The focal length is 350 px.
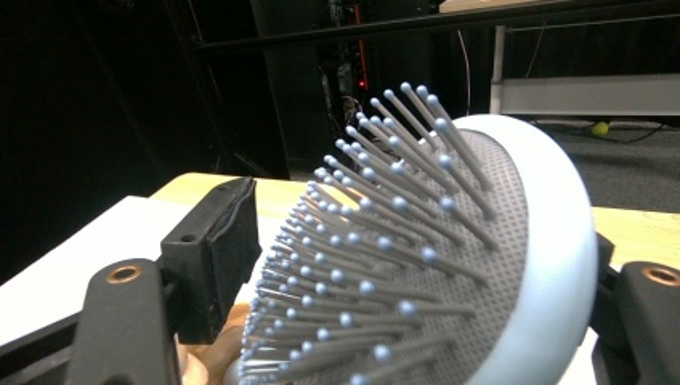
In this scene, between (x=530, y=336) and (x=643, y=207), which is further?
(x=643, y=207)

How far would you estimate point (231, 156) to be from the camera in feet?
4.93

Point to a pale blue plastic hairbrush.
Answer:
(514,265)

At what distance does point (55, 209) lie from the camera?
102.4cm

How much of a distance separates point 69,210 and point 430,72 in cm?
141.3

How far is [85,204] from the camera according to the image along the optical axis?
1100 millimetres

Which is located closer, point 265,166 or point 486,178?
point 486,178

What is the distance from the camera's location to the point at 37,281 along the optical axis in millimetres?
377

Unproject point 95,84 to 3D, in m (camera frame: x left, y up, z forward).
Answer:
(0.775, 0.344, 1.099)

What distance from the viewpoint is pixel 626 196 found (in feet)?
4.26

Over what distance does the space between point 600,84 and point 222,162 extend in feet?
5.03

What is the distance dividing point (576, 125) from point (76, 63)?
6.784 ft

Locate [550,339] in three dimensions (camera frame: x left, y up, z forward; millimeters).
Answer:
(-38, -26, 61)

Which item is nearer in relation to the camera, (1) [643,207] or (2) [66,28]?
(2) [66,28]

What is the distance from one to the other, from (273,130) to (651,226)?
1.26m

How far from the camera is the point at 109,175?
116.6cm

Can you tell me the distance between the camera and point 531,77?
1426 millimetres

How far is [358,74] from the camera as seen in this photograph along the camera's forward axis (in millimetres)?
1914
